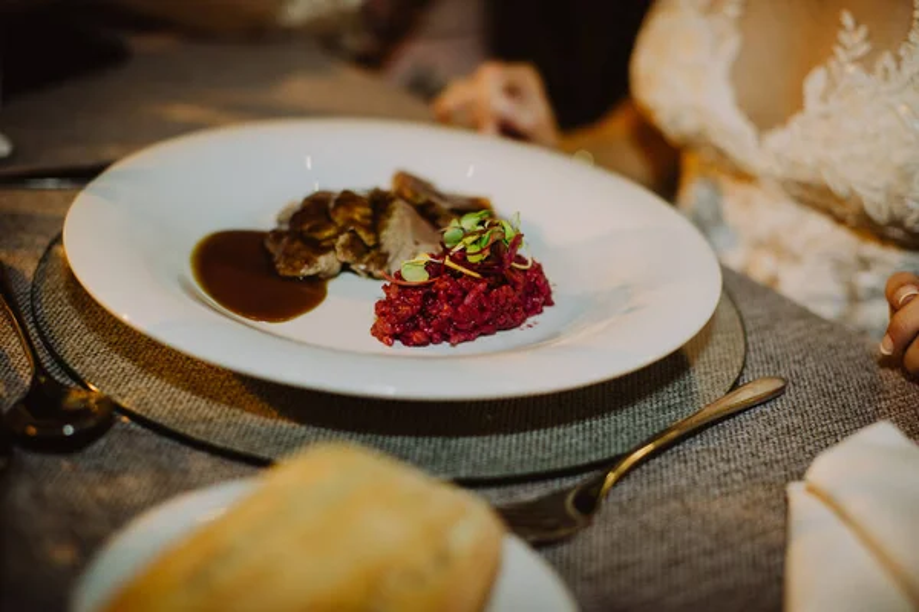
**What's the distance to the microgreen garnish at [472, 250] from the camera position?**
42.6 centimeters

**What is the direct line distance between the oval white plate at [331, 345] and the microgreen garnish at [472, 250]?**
7.2 centimeters

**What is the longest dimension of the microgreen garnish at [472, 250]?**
5.5 centimeters

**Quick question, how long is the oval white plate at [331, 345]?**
29.2 centimeters

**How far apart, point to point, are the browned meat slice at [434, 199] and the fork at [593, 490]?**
20.8 centimeters

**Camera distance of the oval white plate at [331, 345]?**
41.3 centimeters

